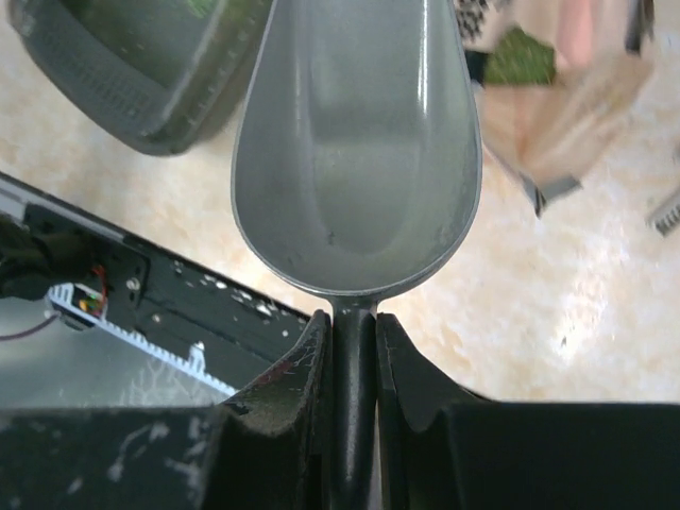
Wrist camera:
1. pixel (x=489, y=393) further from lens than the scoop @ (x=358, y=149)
yep
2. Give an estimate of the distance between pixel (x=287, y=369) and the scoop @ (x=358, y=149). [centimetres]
9.9 centimetres
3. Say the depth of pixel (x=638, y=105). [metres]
0.370 metres
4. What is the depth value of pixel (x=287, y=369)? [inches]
3.7 inches
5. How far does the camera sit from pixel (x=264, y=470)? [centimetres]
4.8 centimetres
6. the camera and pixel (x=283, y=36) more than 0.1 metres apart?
yep
